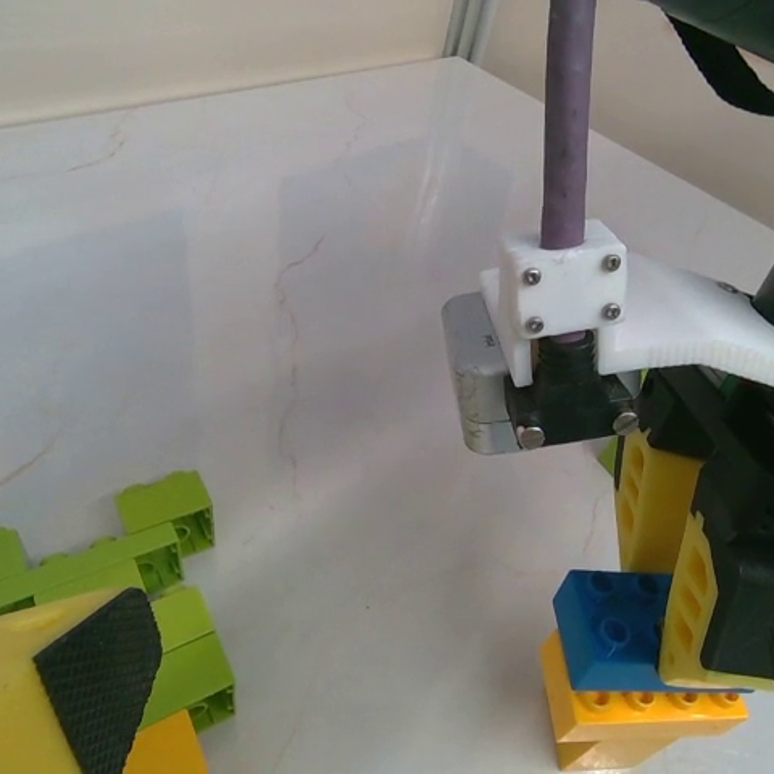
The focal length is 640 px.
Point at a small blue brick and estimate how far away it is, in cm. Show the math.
Position in the image: (608, 611)
Endpoints: (622, 573), (622, 690)
Size in the image = 690 - 573 = 117 px
True size ≈ 3.4 cm
Distance = focal length * true size / size in the image = 640 * 3.4 / 117 = 18.6 cm
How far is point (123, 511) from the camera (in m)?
0.238
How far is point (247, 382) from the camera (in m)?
0.336
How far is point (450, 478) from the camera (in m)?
0.324
